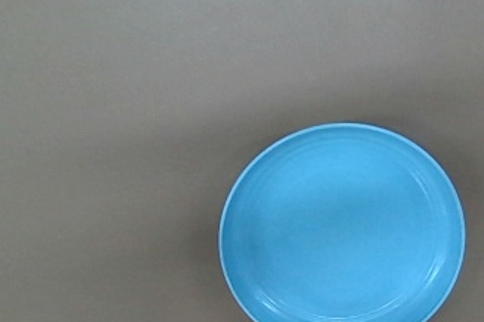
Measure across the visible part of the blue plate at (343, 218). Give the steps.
True span ≈ 19.7 cm
Edges: (220, 238), (463, 238)
Span in the image = 463 - 220 = 243 px
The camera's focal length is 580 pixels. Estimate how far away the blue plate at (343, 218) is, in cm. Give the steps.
Depth = focal length · true span / span in the image = 580 · 19.7 / 243 = 47.0 cm
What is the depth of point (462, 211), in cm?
45.7
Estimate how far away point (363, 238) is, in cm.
48.4
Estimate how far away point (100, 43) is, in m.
0.443
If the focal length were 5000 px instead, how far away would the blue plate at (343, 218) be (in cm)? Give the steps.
Depth = focal length · true span / span in the image = 5000 · 19.7 / 243 = 405.3 cm
